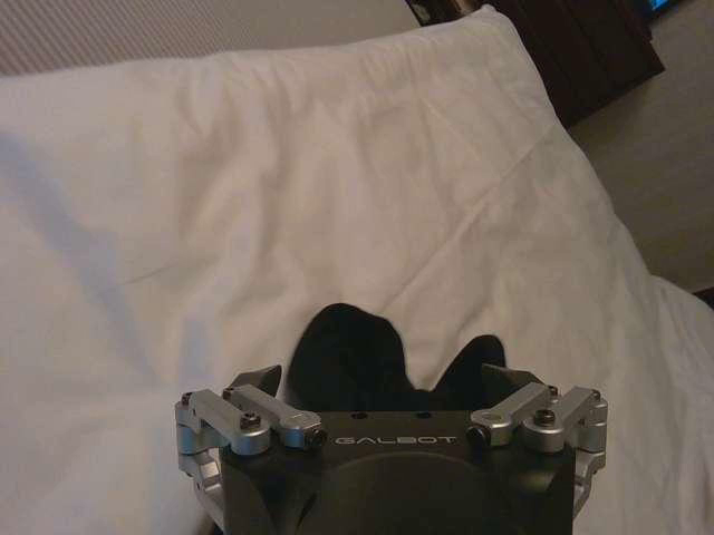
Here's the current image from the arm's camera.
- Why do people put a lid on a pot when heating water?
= A lid keeps the heat in, so the water boils sooner.
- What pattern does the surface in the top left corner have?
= Thin, narrow stripes
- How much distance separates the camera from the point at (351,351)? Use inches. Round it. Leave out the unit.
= 14
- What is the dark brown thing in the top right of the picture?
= It looks like a piece of dark wooden furniture.
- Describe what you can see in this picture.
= A black and silver gripper reaches in from the bottom over a rumpled white cloth that looks like bedding. Two dark rounded shapes show just beyond the gripper. A striped surface is at the top left, and dark brown furniture stands at the top right.
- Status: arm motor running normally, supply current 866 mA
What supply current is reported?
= 866 mA
